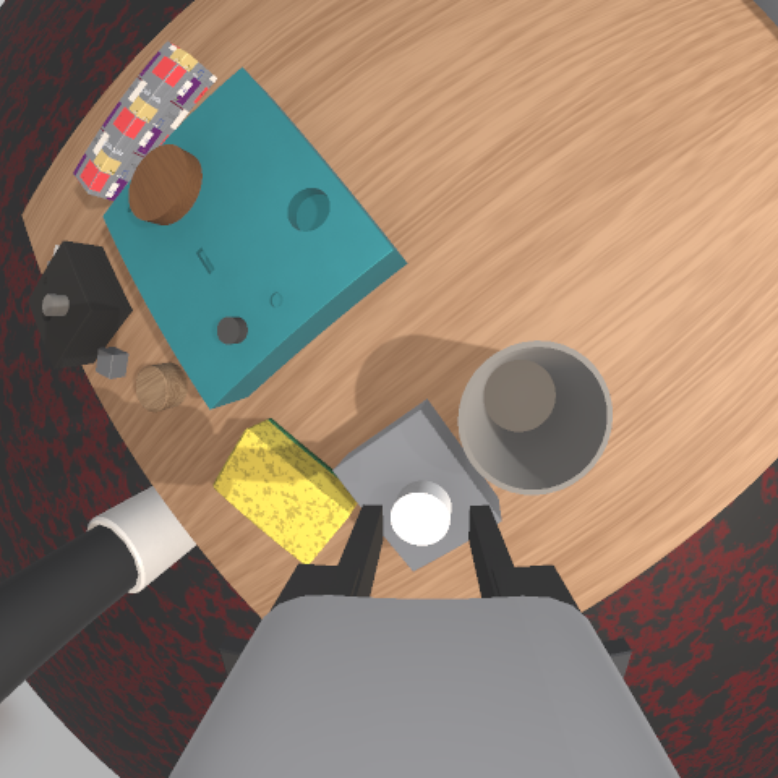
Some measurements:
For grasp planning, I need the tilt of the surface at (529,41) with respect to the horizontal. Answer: 0°
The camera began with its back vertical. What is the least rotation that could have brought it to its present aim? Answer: 76°
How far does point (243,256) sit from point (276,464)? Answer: 0.13 m
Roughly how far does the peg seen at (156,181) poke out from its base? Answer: 0.02 m
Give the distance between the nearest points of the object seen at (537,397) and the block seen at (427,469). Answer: 0.02 m
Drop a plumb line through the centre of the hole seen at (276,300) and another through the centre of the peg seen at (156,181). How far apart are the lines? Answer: 0.12 m
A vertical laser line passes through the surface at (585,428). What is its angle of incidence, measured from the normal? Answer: 81°
